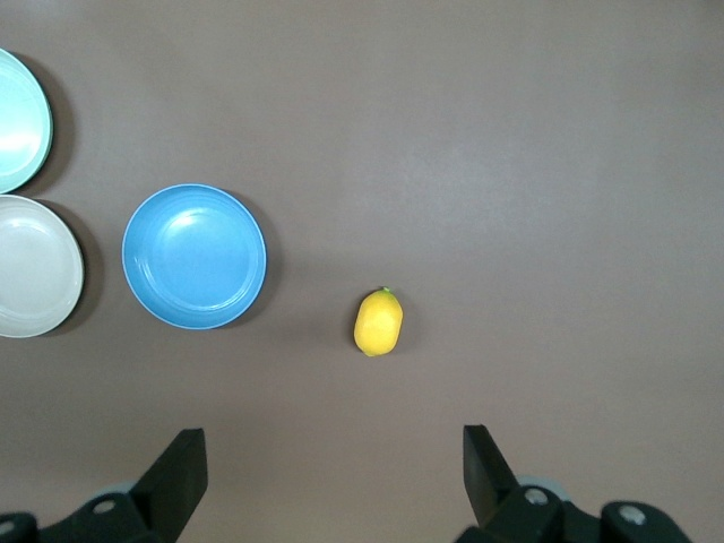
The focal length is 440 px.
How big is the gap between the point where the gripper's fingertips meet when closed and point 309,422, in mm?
514

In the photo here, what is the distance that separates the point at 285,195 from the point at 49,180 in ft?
1.12

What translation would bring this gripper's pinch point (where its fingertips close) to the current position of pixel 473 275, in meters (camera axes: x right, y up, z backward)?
(0.161, 0.057, -0.442)

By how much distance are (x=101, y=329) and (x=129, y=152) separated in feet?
0.86

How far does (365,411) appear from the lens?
0.64 meters

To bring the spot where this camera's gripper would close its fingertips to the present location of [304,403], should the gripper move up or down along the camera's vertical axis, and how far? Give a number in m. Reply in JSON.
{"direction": "down", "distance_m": 0.131}

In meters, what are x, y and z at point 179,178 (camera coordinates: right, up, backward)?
(-0.259, 0.133, -0.608)

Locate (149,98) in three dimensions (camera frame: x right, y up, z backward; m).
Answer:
(-0.295, 0.239, -0.595)

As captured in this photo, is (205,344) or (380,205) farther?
(205,344)

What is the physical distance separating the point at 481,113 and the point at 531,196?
0.422ft

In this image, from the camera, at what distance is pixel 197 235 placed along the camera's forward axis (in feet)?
2.00

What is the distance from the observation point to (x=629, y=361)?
2.005ft

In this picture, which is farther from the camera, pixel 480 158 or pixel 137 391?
pixel 137 391

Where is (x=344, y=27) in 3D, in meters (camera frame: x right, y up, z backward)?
(-0.027, 0.323, -0.571)

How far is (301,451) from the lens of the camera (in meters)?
0.65

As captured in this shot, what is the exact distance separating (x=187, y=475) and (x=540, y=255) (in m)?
0.56

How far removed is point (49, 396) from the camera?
26.03 inches

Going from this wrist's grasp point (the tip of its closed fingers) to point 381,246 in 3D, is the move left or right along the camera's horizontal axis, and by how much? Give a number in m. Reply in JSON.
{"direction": "right", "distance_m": 0.034}

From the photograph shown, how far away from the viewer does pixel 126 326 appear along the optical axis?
0.64 metres

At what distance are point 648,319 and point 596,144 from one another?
25.2 cm

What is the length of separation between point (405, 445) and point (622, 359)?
33.2 cm

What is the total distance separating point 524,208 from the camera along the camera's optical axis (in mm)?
591

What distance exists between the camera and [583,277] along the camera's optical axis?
0.60 metres

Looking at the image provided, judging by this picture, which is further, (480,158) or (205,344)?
(205,344)

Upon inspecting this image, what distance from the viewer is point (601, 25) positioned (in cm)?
55.6
